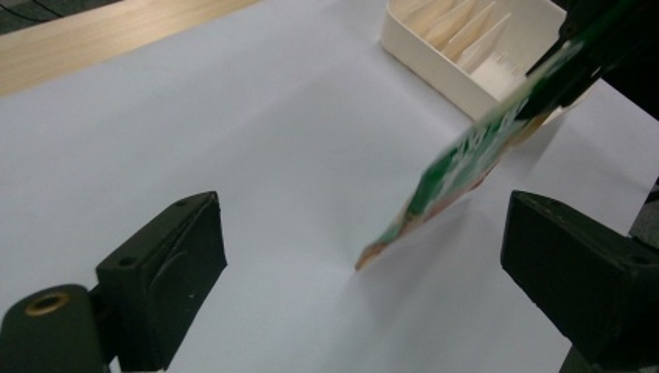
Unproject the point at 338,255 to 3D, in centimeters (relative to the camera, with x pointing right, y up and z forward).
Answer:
(0.7, -6.0, 29.7)

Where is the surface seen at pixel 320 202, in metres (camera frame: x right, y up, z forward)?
(-0.008, -0.015, 0.315)

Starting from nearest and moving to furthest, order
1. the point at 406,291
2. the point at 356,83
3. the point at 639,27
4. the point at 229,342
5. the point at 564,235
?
1. the point at 564,235
2. the point at 639,27
3. the point at 229,342
4. the point at 406,291
5. the point at 356,83

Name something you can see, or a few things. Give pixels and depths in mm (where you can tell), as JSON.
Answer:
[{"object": "tilted pouch", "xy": [457, 165]}, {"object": "tray", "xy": [435, 53], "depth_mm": 368}]

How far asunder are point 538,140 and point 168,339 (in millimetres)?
461

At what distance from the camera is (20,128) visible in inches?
11.14

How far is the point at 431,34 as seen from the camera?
0.42 metres

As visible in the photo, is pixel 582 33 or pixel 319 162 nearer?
pixel 582 33

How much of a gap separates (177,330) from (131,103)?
1.014 feet

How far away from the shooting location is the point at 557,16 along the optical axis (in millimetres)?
391

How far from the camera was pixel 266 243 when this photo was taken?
28.8 centimetres

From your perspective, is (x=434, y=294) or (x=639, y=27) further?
(x=434, y=294)

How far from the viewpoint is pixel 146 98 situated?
1.055ft

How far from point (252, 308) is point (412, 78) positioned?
0.32m

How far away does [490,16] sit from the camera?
43.6 centimetres

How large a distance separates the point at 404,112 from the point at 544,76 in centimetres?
22.7

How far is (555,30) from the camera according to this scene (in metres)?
0.40

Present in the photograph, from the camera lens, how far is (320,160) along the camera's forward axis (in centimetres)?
33.4
